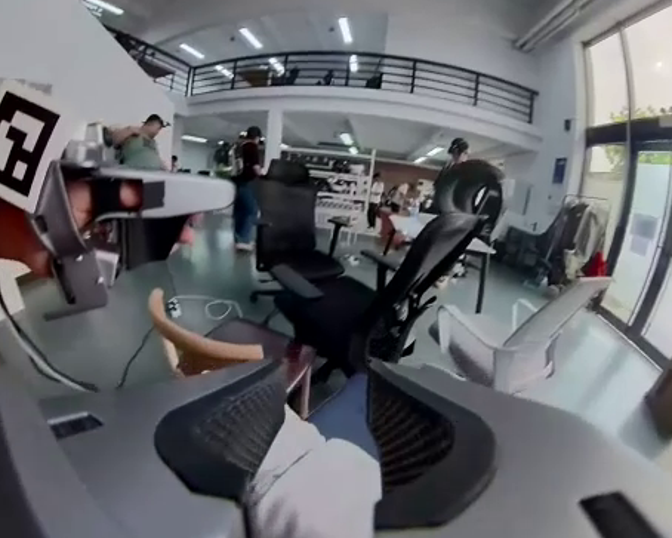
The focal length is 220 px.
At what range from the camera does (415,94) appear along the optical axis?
3397mm

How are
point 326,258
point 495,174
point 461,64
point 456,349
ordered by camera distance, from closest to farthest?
point 495,174
point 456,349
point 326,258
point 461,64

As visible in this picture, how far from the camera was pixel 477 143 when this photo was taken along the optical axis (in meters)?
4.328

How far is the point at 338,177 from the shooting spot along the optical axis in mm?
4457

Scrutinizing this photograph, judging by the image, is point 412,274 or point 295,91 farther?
point 295,91

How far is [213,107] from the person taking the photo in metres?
4.018

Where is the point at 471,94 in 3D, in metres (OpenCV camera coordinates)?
(2.757, -3.456, 3.344)

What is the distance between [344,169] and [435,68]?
112.41 inches

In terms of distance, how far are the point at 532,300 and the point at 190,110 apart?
7.823 m

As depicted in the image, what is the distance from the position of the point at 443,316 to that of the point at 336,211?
4.278 meters

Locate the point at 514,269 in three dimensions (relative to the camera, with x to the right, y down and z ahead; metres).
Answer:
(3.551, 0.048, 3.799)

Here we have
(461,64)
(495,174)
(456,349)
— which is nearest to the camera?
(495,174)

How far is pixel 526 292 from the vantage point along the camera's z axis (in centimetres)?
280.8

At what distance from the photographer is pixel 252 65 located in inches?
150.73

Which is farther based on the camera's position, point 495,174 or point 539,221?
point 539,221

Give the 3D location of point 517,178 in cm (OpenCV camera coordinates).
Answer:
(415.6, -199.1, 406.0)

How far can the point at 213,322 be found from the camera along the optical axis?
1.600 m

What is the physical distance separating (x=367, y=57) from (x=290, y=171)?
3.984m

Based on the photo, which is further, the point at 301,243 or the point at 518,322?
the point at 301,243

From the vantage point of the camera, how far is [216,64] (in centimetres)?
373.4

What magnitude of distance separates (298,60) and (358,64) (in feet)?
4.570

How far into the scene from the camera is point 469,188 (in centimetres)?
58.9

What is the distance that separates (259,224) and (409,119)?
12.883 feet
